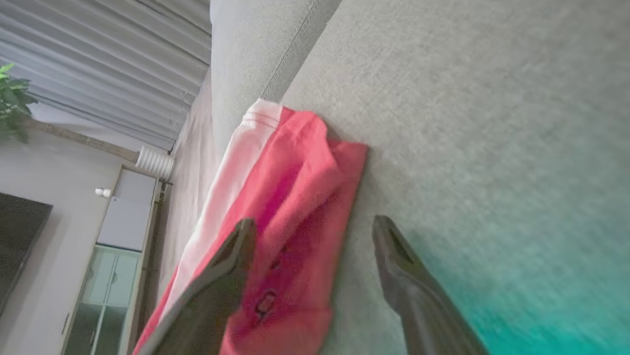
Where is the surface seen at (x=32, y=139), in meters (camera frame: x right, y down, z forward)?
(-2.771, -0.376, 2.733)

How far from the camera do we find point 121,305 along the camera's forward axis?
1835 millimetres

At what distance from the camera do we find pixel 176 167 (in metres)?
3.08

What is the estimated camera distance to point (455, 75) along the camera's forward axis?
11.1 centimetres

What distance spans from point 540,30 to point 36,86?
174.12 inches

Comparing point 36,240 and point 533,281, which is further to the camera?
point 36,240

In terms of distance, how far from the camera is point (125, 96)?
133.61 inches

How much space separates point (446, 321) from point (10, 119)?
3.70 meters

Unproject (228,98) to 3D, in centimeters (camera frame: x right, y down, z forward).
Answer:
(-15.5, -14.1, 52.7)

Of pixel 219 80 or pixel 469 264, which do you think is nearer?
pixel 469 264

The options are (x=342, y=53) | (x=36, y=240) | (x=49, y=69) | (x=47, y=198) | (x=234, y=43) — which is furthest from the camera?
(x=49, y=69)

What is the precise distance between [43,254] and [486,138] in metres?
2.99

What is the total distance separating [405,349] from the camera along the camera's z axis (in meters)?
0.09

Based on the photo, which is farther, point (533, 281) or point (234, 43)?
point (234, 43)

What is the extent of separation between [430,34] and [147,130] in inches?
165.67

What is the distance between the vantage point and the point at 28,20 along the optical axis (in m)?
2.75

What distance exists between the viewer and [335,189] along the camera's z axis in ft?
0.41

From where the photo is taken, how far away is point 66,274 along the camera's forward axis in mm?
2076

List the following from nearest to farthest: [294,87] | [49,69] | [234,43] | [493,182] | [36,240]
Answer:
[493,182], [294,87], [234,43], [36,240], [49,69]

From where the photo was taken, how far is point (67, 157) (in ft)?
9.35

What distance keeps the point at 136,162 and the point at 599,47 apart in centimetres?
355.1

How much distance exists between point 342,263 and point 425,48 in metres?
0.10

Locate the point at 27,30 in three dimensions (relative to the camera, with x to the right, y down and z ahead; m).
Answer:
(-2.847, -1.459, 2.795)
